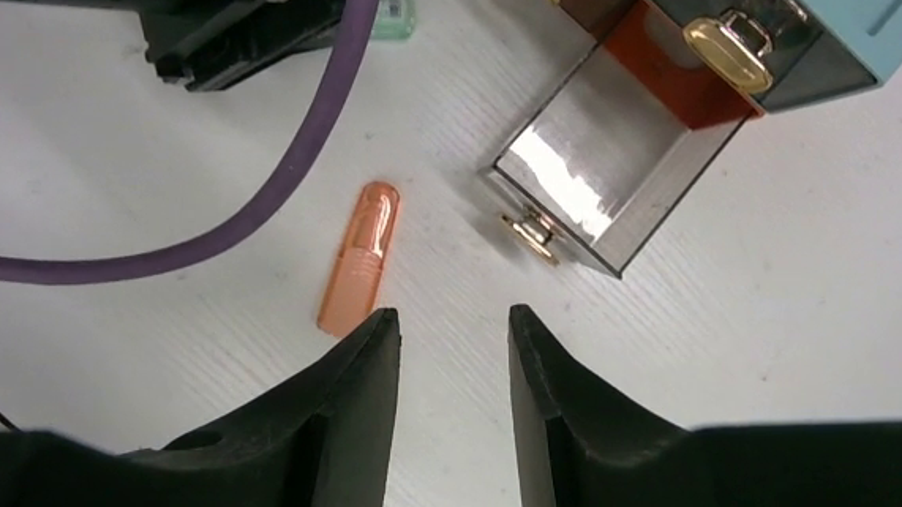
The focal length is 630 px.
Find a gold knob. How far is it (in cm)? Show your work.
Location: (733, 45)
Edge pixels: (707, 18), (771, 81)
Span in the image = √((771 − 707)² + (81 − 18)²) = 90 px
Physical span ≈ 3.4 cm
Depth = focal length × physical span / span in the image = 630 × 3.4 / 90 = 23.8 cm
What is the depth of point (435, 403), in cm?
34.7
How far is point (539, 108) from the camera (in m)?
0.346
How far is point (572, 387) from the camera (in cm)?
9.4
